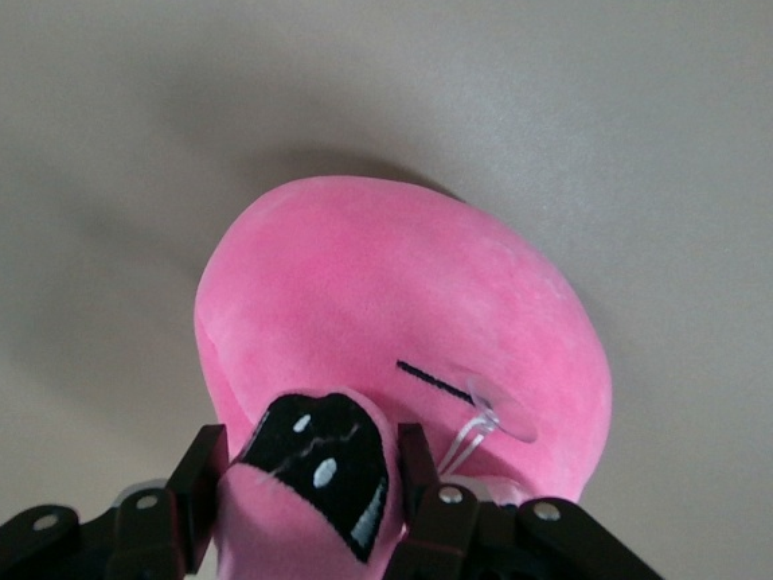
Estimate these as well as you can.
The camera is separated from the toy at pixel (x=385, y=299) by 7.3 inches.
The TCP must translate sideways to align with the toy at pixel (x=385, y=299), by 1.0 inches to the right.
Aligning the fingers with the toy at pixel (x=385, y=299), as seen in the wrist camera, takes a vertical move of 1.7 inches up.
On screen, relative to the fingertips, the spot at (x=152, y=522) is lower.
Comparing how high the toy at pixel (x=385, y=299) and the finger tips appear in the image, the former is higher.
